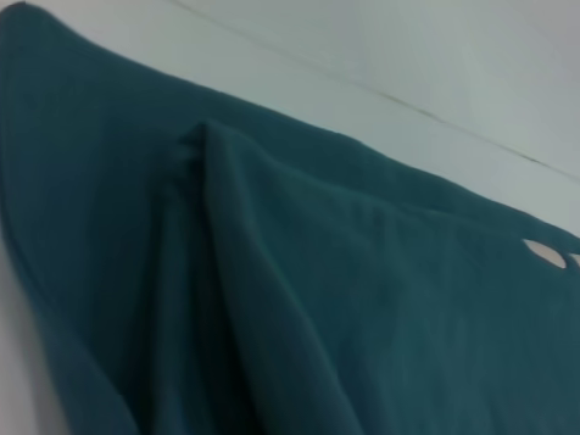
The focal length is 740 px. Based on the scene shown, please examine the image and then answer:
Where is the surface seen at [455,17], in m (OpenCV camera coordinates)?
(0.129, -0.157, 0.597)

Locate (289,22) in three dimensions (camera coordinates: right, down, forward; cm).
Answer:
(0.0, -10.9, 41.6)

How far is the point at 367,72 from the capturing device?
445 mm

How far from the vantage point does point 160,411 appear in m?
0.211

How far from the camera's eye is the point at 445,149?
0.453 meters

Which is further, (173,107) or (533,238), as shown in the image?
(533,238)

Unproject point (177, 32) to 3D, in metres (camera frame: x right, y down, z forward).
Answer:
(-0.052, -0.085, 0.341)

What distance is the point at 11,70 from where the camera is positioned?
0.255 metres

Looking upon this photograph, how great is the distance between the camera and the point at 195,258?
0.820 ft

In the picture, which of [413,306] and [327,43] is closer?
[413,306]

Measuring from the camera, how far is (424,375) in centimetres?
30.0

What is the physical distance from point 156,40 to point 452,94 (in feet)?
0.810

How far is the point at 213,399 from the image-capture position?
22.4 centimetres

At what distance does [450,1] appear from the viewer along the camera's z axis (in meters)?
0.611

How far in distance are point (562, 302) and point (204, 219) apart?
0.242m

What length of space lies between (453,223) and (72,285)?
0.724ft

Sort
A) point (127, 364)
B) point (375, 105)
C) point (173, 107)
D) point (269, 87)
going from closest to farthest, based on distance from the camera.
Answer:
point (127, 364) < point (173, 107) < point (269, 87) < point (375, 105)

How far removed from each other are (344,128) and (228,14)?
83 mm

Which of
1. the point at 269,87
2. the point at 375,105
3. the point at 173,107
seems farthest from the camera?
the point at 375,105

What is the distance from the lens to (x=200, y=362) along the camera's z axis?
22.8cm

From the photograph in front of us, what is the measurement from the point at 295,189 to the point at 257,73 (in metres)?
0.087

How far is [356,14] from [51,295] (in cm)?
32.7

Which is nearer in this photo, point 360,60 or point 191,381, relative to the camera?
point 191,381
